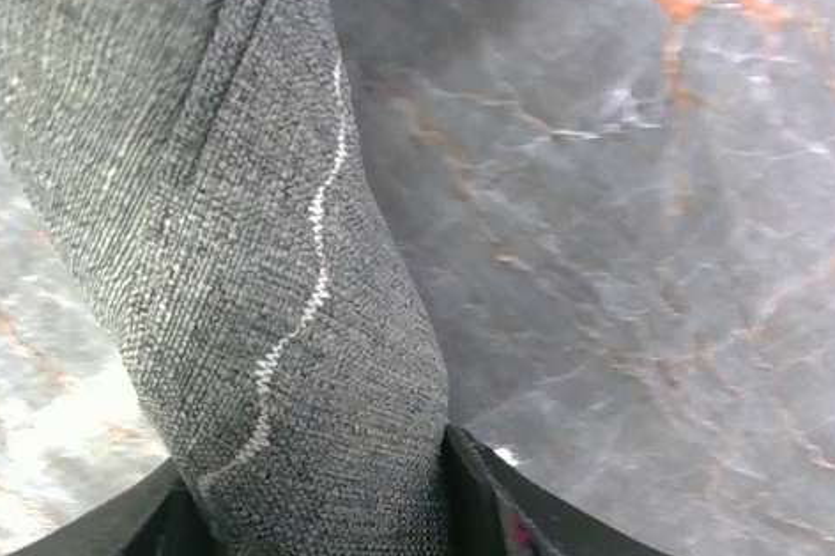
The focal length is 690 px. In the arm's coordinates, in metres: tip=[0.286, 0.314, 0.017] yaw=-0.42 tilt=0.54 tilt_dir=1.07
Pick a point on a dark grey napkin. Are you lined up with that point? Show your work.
Dark grey napkin: pixel (158, 82)
Where the gripper would land: (336, 441)
Gap right in the image ≈ -0.025 m
Gap up in the image ≈ 0.071 m
Image right, in the arm's axes = (cos(yaw), sin(yaw)) = (cos(-0.42), sin(-0.42)) = (0.913, -0.408)
Image up, in the arm's axes = (-sin(yaw), cos(yaw)) = (0.408, 0.913)
Move = gap right * image right + gap up * image up = -0.025 * (0.913, -0.408) + 0.071 * (0.408, 0.913) = (0.006, 0.075) m
Target = tip + move = (0.286, 0.314) + (0.006, 0.075) = (0.292, 0.389) m
Length of the move = sqrt(0.006^2 + 0.075^2) = 0.075 m
Lined up (within 0.02 m)? 0.075 >= 0.02, so no
